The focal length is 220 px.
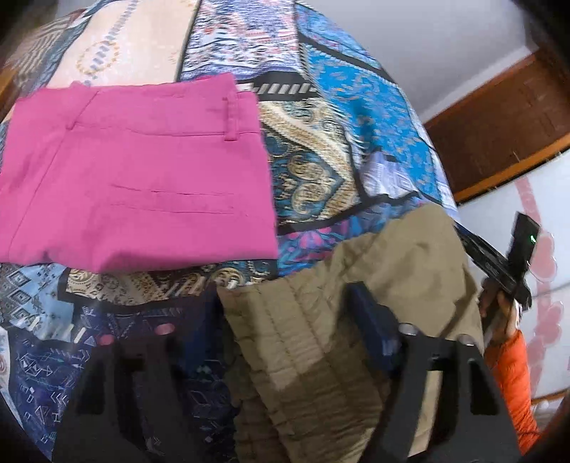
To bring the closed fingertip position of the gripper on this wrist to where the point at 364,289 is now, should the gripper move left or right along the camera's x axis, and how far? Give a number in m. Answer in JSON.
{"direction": "right", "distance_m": 0.039}

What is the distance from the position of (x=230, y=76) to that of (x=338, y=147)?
0.396ft

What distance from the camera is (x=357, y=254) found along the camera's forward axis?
12.3 centimetres

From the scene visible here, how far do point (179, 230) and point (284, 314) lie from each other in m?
0.082

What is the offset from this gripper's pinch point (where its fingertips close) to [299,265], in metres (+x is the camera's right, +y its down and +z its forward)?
(0.009, -0.011, 0.011)

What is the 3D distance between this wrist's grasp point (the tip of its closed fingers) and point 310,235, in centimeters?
4.0

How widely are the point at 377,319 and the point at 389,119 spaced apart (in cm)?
29.9

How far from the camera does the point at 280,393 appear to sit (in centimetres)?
8.8

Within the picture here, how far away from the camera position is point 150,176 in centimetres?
12.6

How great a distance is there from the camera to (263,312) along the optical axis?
0.351ft

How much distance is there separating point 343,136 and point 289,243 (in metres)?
0.103

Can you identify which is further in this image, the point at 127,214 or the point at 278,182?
the point at 278,182

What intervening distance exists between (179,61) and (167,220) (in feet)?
0.582

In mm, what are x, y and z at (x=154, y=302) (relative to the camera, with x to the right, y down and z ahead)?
(-82, 46, 113)

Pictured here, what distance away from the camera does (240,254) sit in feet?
0.441

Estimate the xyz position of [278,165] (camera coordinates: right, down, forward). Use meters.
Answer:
(-0.006, -0.049, 0.163)

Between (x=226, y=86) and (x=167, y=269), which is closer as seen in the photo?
(x=167, y=269)

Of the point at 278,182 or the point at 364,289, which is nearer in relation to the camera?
the point at 364,289

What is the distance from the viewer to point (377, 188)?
0.452ft

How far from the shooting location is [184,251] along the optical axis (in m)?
0.125

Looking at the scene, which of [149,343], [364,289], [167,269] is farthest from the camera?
[167,269]

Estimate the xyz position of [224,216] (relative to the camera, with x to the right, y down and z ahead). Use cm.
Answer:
(-4.0, -0.8, 13.7)

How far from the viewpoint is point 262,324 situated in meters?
0.105

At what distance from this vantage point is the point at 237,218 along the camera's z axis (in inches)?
5.48

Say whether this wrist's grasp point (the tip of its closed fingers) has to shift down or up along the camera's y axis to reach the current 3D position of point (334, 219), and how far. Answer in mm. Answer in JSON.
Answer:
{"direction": "up", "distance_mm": 42}

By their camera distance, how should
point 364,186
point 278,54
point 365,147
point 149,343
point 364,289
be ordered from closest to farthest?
point 149,343 < point 364,289 < point 364,186 < point 365,147 < point 278,54

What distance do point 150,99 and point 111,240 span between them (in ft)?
0.408
